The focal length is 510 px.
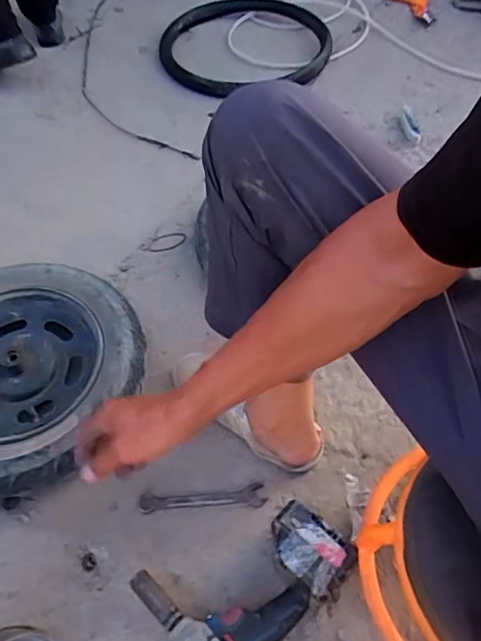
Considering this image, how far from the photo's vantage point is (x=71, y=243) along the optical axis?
1106 millimetres

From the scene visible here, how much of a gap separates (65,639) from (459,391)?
577 millimetres

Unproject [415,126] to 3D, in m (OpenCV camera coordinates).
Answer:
(0.411, -0.454, 1.177)

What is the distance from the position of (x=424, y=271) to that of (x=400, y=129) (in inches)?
37.06

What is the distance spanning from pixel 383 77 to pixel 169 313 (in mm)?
902

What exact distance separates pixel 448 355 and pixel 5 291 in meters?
0.715

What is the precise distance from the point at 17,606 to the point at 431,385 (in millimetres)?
602

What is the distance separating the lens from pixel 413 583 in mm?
521

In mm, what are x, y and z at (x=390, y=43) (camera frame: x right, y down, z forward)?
(425, -783, 1423)

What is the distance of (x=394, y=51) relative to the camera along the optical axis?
55.27 inches

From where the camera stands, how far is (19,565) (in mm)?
704

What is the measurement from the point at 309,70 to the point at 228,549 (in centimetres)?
115.4

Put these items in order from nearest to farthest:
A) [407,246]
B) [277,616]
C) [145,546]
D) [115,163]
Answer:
[407,246]
[277,616]
[145,546]
[115,163]

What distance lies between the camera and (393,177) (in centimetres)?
116.2

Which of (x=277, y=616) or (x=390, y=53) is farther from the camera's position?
(x=390, y=53)

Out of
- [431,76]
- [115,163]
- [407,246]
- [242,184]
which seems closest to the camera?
[407,246]

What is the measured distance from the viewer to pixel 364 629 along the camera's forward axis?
0.649 m

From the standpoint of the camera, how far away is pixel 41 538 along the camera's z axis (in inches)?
28.62

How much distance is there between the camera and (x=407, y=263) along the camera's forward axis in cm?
38.2

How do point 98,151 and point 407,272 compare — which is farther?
point 98,151

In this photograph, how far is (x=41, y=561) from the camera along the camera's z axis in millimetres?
709

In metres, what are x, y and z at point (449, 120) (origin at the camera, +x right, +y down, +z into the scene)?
(0.503, -0.481, 1.207)
